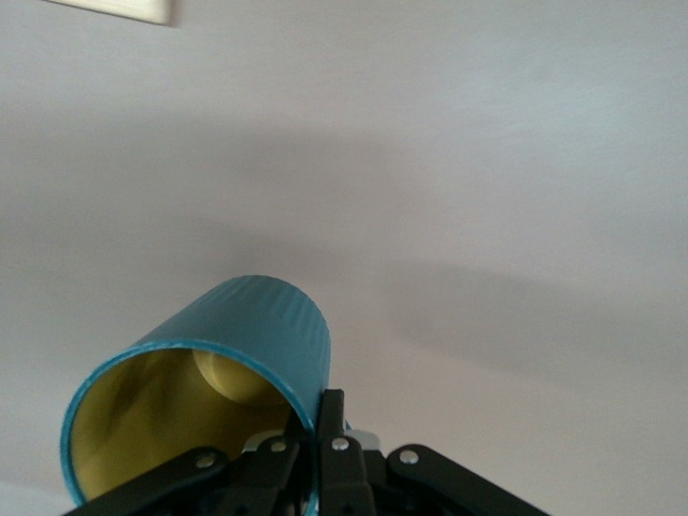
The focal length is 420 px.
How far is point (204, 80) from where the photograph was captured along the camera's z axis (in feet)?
1.074

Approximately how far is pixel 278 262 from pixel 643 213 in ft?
0.970

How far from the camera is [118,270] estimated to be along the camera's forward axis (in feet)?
1.282

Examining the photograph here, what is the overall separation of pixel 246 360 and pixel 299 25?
0.897 feet

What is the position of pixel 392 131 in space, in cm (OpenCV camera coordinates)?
(3.6, -9.9, 32.2)

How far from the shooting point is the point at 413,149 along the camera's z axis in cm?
32.5

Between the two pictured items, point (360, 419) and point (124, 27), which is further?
point (360, 419)

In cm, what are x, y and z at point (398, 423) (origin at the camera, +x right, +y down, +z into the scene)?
(5.0, 16.0, 40.5)

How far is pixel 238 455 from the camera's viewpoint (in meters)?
0.190

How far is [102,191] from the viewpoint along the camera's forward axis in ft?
1.205

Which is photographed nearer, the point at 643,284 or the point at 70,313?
the point at 643,284

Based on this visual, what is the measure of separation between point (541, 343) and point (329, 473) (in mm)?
313

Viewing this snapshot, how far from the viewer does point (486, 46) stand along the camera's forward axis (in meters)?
0.296

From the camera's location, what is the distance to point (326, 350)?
0.184 metres

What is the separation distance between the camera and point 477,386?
382mm

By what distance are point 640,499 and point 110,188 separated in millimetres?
574

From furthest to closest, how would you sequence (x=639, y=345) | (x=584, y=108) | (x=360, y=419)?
1. (x=360, y=419)
2. (x=639, y=345)
3. (x=584, y=108)
